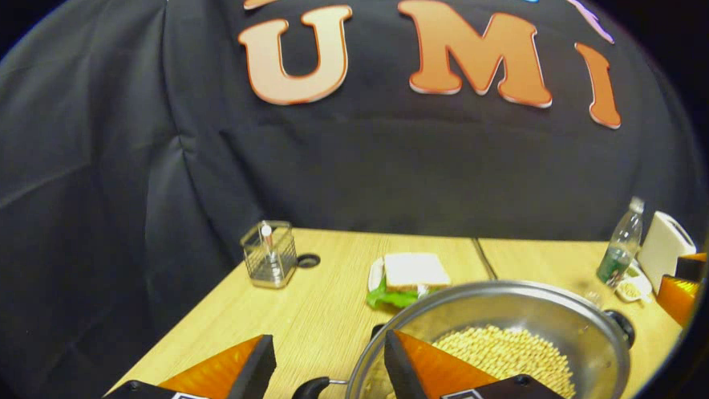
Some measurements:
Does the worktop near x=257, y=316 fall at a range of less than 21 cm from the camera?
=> nope
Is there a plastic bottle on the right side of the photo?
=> Yes, there is.
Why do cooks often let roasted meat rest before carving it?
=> Resting helps the meat hold on to its juices when it is cut.
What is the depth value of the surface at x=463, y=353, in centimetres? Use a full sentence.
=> Looking through the camera, the surface at x=463, y=353 is about 19.6 cm away.
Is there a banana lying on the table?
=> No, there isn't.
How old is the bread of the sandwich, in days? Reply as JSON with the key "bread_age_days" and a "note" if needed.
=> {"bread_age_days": null, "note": "The photo can't show how old the bread is."}
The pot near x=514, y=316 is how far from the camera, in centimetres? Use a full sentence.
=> From the viewpoint of this photo, the pot near x=514, y=316 is 21.6 cm away.
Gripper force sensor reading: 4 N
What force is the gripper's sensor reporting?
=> The gripper's force sensor is reporting 4 N.
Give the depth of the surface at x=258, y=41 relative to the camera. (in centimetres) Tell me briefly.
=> The camera depth at the surface at x=258, y=41 is 52.1 cm.
